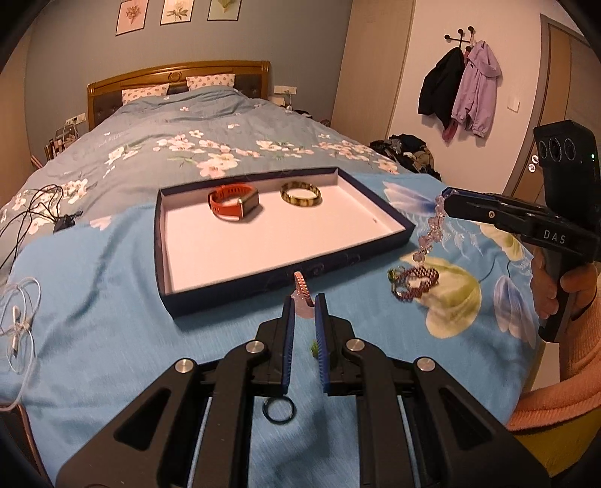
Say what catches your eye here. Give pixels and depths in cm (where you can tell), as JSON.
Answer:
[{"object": "gold bangle", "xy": [301, 193]}, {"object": "orange watch", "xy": [232, 202]}, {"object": "black ring", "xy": [278, 409]}, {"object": "dark blue tray", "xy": [390, 212], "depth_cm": 31.5}, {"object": "dark red beaded bracelet", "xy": [412, 281]}, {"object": "clear bead bracelet", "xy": [430, 234]}]

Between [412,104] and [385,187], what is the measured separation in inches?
66.97

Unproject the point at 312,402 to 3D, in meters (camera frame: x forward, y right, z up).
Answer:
(0.135, 0.006, -0.114)

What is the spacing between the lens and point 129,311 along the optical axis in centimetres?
16.0

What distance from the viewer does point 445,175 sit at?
148.0 cm

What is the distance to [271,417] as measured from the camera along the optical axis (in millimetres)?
123

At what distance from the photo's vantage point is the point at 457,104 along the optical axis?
107.1cm

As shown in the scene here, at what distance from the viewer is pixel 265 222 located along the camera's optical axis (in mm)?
288

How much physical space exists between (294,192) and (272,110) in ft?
4.497

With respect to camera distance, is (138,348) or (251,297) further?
(251,297)

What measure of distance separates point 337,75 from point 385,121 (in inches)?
36.51

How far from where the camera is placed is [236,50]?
5.073ft

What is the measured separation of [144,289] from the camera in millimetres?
180

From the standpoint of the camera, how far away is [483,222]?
136 millimetres

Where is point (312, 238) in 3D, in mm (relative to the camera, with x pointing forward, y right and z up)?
(277, 11, 4)

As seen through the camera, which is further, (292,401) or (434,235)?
(434,235)

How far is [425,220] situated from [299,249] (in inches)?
9.55

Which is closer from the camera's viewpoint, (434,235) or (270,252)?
(434,235)
